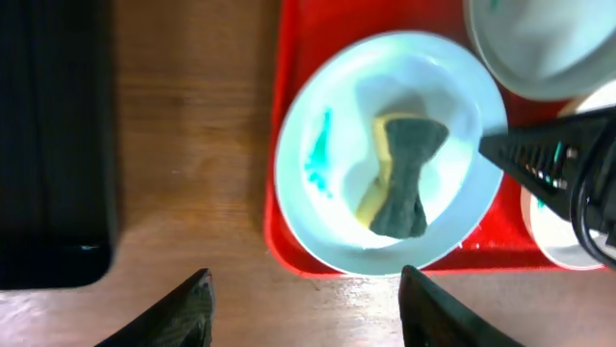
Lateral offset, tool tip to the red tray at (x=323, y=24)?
1.1 centimetres right
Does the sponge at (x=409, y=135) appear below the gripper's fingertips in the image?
no
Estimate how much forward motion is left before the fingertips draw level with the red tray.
16.8 centimetres
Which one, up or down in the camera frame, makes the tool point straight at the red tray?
up
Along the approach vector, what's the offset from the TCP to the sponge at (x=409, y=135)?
13.5 centimetres
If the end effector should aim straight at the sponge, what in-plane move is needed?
7.0 centimetres right; 0.2 centimetres up
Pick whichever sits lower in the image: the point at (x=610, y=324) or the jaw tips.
the point at (x=610, y=324)
